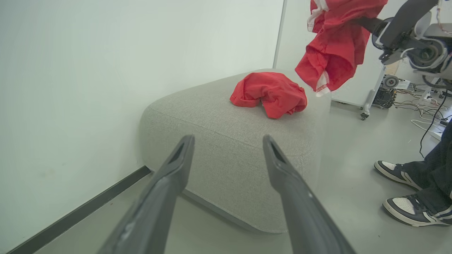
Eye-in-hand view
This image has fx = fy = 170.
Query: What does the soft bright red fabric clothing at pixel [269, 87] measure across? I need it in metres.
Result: ~0.109 metres
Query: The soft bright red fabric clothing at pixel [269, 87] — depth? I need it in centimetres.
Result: ~45.4 centimetres
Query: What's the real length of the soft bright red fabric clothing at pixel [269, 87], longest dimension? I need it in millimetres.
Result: ~206 millimetres
